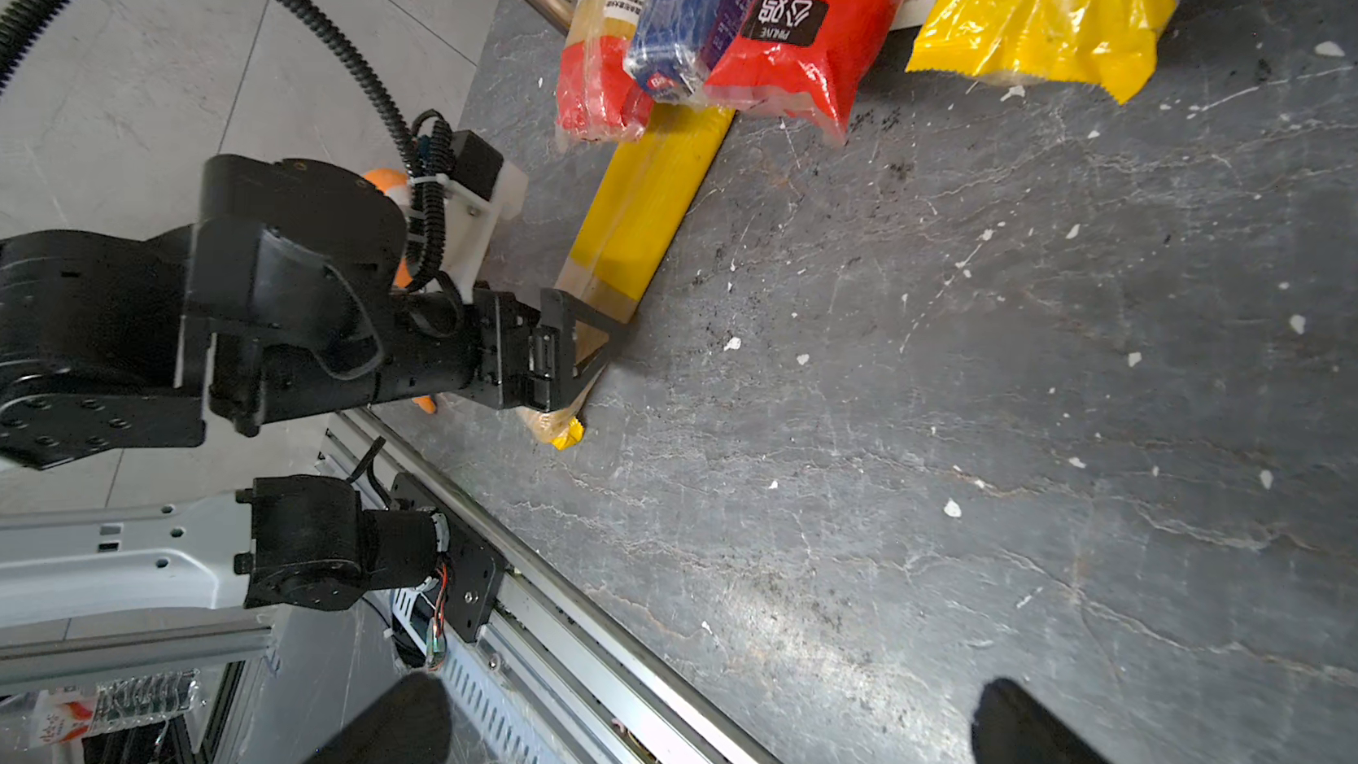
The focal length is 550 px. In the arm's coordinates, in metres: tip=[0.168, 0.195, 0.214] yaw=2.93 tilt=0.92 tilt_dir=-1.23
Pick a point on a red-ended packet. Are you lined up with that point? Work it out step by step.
Red-ended packet: pixel (795, 64)
Spot straight below the gripper: (954, 605)
Gap right in the image ≈ -0.018 m
Gap up in the image ≈ 0.215 m
Image right, in the arm's axes = (cos(yaw), sin(yaw)) = (cos(2.93), sin(2.93)) = (-0.978, 0.210)
Image up, in the arm's axes = (-sin(yaw), cos(yaw)) = (-0.210, -0.978)
Move = gap right × image right + gap up × image up = -0.018 × (-0.978, 0.210) + 0.215 × (-0.210, -0.978) = (-0.028, -0.214) m
New position = tip + move = (0.168, 0.195) + (-0.028, -0.214) = (0.140, -0.019) m
Distance to move = √((-0.028)² + (-0.214)²) = 0.216 m
Lined up (within 0.02 m)? 0.216 ≥ 0.02, so no
